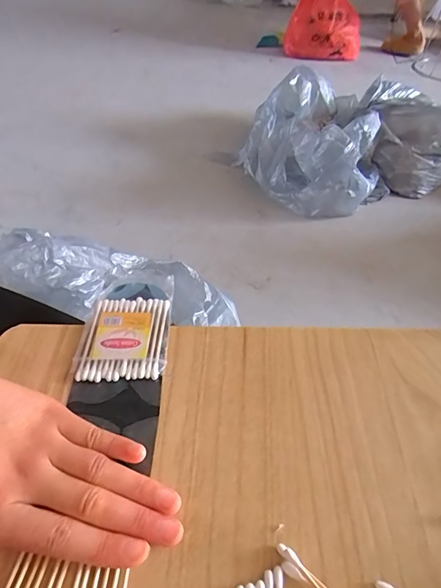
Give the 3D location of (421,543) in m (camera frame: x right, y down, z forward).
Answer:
(0.110, 0.137, 0.216)

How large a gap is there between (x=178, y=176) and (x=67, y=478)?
139.9cm

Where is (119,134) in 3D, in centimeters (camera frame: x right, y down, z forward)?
(-47.0, -73.8, 182.3)

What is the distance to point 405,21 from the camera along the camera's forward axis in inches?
82.61

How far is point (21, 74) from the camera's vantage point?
1.812m

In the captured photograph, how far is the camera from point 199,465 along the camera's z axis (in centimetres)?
24.1

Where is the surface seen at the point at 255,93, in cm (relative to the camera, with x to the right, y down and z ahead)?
(18.4, -106.0, 207.6)

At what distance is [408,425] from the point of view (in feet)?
0.853

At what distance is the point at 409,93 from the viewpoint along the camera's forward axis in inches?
56.76

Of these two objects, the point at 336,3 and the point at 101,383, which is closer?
the point at 101,383

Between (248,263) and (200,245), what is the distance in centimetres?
15.9

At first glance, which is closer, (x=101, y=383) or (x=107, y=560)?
(x=107, y=560)

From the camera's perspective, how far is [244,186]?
1378mm

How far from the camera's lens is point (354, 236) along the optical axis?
47.06 inches

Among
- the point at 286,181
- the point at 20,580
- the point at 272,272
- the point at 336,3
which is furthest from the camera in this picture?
the point at 336,3

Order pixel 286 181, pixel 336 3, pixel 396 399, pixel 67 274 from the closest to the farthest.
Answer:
pixel 396 399 → pixel 67 274 → pixel 286 181 → pixel 336 3

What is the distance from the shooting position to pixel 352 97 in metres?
1.405

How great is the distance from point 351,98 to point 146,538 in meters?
1.541

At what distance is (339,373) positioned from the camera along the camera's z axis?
0.939ft

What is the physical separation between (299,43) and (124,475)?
2360 millimetres

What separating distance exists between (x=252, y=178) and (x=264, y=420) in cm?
117.3

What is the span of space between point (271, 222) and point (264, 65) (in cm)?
139.0

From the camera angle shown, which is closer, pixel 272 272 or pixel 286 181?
pixel 272 272
